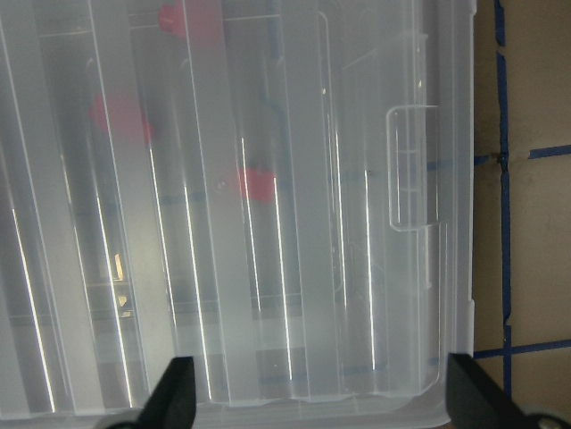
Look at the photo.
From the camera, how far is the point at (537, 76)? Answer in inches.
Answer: 17.6 in
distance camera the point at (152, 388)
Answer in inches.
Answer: 14.3 in
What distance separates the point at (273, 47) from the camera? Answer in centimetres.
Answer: 33.5 cm
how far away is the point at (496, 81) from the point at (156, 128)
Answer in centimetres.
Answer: 35.9 cm
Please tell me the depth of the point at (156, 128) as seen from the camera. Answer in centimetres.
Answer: 34.6 cm
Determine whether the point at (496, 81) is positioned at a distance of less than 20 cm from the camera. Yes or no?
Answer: No
